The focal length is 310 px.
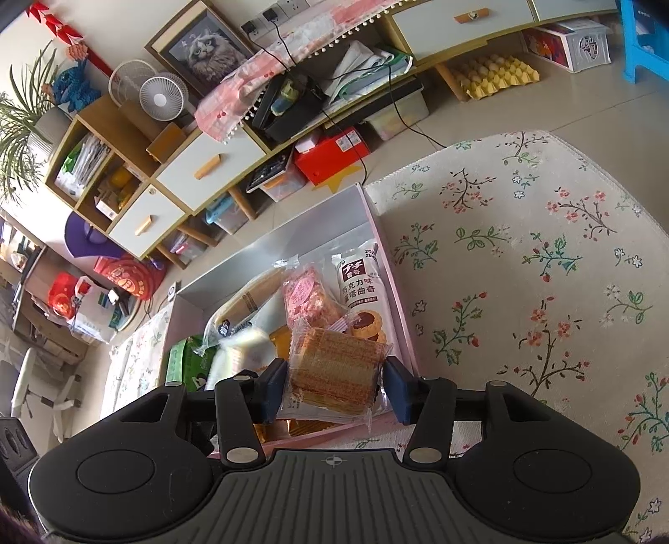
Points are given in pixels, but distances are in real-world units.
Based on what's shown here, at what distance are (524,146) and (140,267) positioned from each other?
155.8cm

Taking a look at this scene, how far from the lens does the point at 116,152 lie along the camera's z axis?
2.611 ft

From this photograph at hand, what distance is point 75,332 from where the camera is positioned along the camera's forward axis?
1508 millimetres

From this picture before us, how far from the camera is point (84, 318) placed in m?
1.358

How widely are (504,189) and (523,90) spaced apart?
0.875 meters

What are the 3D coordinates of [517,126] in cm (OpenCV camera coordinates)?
(50.5, -45.1, 67.3)

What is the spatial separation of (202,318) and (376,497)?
1.164 ft

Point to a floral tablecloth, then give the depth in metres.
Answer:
(523, 272), 0.185 metres

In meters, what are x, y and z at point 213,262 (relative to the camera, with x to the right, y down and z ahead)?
(-0.484, -0.107, 1.174)

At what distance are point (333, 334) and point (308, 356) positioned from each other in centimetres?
1.5

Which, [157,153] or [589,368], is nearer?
[589,368]

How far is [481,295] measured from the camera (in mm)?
196

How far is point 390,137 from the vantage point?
0.926 metres

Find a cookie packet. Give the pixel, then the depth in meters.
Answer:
(360,289), 0.218 meters

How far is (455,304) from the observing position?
0.204 metres

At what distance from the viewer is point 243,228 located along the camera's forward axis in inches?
45.68

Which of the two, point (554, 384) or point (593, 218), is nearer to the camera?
point (554, 384)

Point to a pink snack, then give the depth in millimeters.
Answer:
[307, 297], 225 millimeters

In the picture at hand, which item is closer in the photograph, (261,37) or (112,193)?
(261,37)

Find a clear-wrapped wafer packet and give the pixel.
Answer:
(335, 368)

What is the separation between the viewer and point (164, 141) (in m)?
0.837
